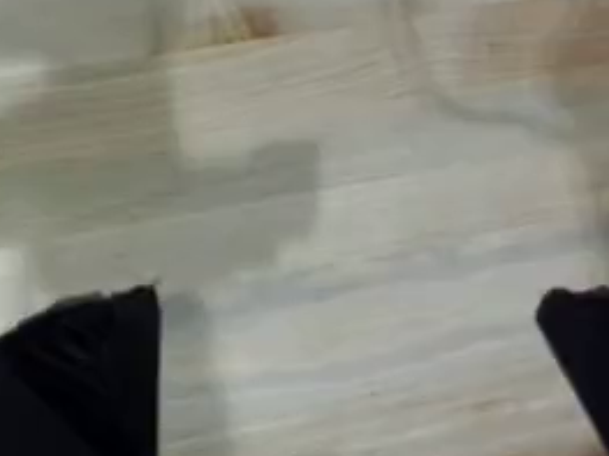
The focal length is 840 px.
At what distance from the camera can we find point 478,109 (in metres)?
0.533

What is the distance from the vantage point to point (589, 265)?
1.889 ft

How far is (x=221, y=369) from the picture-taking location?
50.8 centimetres

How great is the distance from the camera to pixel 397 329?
541mm

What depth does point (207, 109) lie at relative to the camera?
47.9 cm

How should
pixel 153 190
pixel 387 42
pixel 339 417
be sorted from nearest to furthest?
pixel 153 190 < pixel 387 42 < pixel 339 417

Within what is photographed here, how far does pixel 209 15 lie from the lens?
1.543 feet

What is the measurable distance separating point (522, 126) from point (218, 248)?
200 mm

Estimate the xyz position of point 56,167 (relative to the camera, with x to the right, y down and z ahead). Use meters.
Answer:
(-0.138, -0.034, 0.457)

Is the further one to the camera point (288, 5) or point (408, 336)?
point (408, 336)

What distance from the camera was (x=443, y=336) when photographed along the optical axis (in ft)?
1.812

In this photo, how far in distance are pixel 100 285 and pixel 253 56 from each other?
0.517ft

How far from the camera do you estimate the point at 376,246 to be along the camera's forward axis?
0.527 metres

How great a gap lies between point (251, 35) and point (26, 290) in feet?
0.632

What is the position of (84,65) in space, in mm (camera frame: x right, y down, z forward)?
(-120, -89, 452)

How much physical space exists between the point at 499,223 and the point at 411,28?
0.133 metres

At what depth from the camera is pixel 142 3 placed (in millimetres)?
457

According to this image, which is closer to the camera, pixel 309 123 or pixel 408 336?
pixel 309 123

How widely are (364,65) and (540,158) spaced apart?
12.9 cm

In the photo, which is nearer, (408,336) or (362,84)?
(362,84)

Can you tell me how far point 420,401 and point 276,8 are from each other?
0.857 feet

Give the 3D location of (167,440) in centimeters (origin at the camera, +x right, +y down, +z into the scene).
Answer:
(-8.3, 12.9, 50.3)

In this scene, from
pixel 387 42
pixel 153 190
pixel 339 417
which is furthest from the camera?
pixel 339 417
